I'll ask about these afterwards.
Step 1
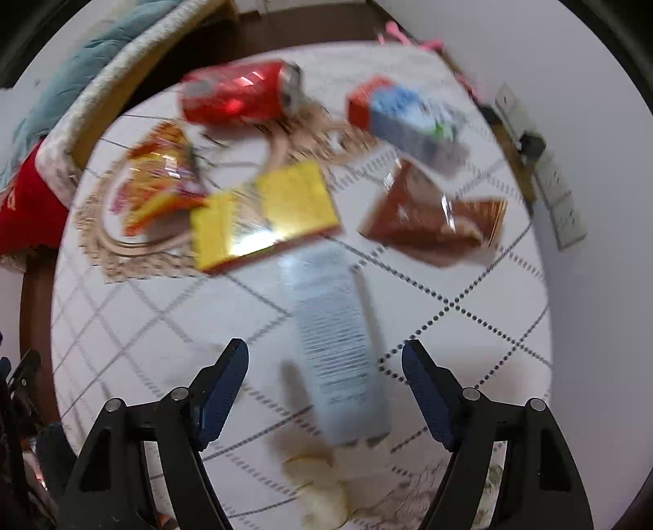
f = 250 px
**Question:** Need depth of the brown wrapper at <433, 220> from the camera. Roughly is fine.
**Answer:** That's 14 cm.

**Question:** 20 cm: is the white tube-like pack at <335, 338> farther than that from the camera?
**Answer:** no

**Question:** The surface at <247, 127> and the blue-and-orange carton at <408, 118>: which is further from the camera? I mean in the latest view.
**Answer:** Farther: the surface at <247, 127>

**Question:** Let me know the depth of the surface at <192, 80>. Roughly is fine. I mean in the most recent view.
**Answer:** Looks like 15 cm.

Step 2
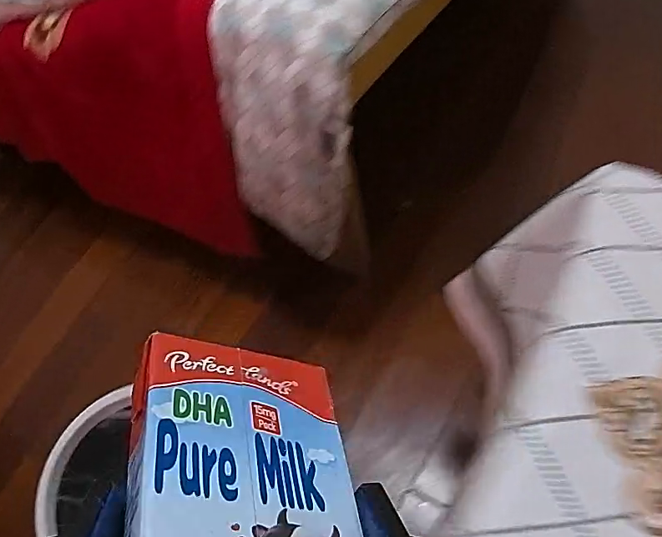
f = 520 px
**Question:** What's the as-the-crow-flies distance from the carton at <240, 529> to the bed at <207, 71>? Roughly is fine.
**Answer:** It's about 60 cm.

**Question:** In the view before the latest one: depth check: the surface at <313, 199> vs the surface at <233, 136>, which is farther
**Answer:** the surface at <233, 136>

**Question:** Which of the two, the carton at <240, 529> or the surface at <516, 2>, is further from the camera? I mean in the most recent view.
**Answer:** The surface at <516, 2> is the more distant one.

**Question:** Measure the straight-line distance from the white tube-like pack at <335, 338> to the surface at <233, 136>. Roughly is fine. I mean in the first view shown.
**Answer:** Just about 20 cm.

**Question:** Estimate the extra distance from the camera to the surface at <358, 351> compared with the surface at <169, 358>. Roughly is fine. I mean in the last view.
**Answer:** 67 cm behind.

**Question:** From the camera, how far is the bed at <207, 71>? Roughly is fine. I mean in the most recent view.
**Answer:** About 59 cm from the camera.

